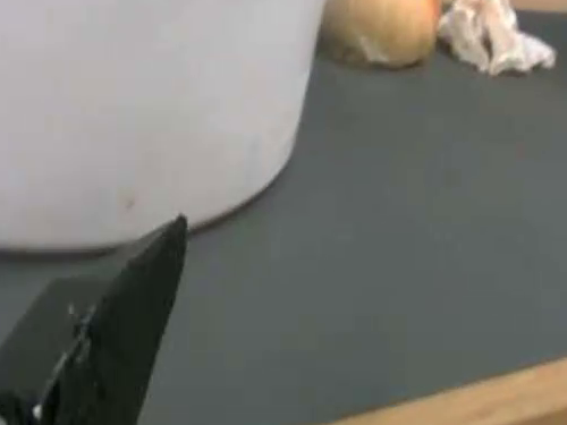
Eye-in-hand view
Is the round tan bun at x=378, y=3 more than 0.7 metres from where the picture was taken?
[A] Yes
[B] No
B
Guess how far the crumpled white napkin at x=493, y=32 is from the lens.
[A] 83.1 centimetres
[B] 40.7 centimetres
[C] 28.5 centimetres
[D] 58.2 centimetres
B
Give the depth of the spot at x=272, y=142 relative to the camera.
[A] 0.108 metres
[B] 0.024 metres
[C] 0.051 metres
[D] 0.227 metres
D
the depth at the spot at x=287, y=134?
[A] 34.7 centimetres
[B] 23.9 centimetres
B
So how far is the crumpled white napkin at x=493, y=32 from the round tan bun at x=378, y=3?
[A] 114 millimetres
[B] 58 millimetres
A
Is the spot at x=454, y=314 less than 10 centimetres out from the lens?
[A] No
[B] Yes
A
